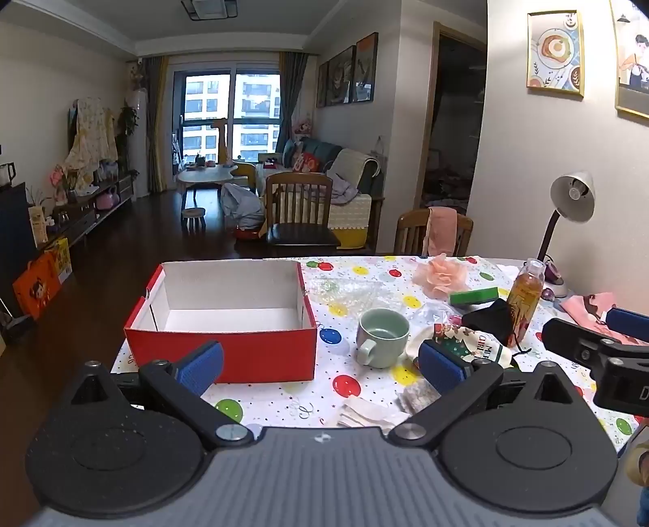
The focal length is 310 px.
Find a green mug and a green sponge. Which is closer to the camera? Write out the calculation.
Green mug: at (375, 348), depth ~ 45.6 cm
Green sponge: at (481, 295), depth ~ 58.0 cm
Comparison: 45.6 < 58.0
Answer: green mug
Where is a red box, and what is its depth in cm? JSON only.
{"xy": [253, 306], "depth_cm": 61.2}
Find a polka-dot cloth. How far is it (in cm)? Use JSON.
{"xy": [309, 403], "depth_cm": 41.4}
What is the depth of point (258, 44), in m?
3.446
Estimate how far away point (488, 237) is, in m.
1.285
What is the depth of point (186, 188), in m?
3.123
